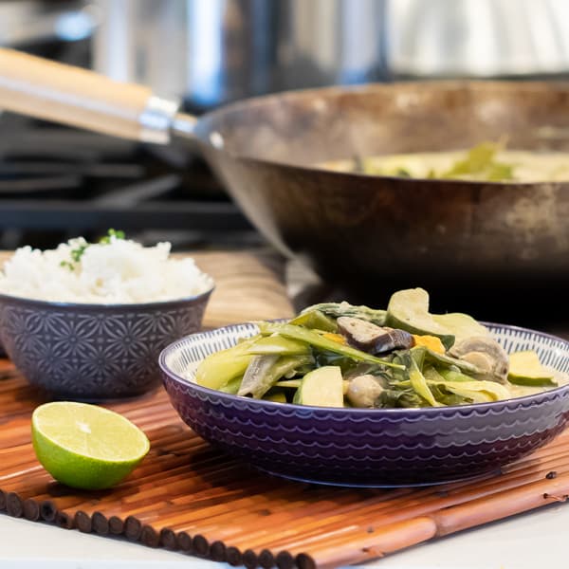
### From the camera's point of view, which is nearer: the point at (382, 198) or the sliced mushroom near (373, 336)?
sliced mushroom near (373, 336)

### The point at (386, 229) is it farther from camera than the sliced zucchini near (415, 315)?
yes

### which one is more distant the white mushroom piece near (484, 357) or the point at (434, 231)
point at (434, 231)

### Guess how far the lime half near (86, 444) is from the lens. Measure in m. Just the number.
0.826

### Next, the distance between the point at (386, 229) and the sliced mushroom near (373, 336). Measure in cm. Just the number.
23.6

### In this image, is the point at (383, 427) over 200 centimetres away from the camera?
no

